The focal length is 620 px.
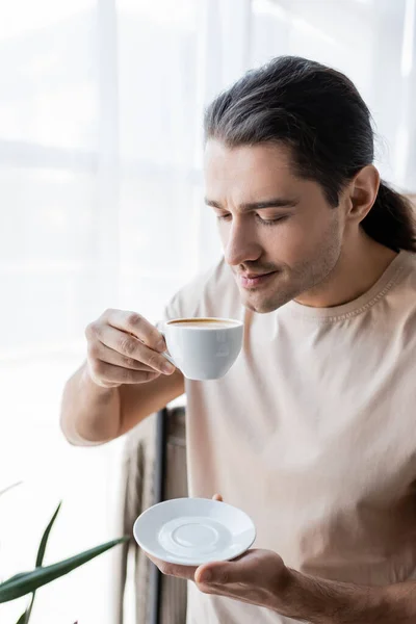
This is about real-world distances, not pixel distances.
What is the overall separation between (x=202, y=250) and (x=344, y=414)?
841 millimetres

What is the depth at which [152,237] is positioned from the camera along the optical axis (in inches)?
62.7

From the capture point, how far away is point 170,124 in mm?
1576

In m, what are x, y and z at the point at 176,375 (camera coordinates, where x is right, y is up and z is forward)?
(-0.06, -0.13, 1.25)

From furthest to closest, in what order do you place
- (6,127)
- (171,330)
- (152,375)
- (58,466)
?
(58,466)
(6,127)
(152,375)
(171,330)

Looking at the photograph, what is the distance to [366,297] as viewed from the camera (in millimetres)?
1074

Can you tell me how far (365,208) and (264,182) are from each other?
0.80ft

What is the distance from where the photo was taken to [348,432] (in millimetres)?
1024

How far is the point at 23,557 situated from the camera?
1.45 m

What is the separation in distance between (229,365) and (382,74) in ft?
5.91

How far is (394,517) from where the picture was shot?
101cm

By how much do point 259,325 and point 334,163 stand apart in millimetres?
341

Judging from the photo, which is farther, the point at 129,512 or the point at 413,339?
the point at 129,512

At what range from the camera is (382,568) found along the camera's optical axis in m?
1.02

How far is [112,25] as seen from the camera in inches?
54.1

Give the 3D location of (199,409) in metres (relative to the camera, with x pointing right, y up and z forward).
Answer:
(-0.02, -0.19, 1.21)

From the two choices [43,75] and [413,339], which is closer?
[413,339]

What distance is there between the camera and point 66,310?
1391 millimetres

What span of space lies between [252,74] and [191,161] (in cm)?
61

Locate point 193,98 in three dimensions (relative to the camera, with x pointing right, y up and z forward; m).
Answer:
(-0.04, 0.56, 1.63)

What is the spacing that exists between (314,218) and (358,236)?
17 cm

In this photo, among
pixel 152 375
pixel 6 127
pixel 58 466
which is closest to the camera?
pixel 152 375

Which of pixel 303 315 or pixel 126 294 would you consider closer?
pixel 303 315
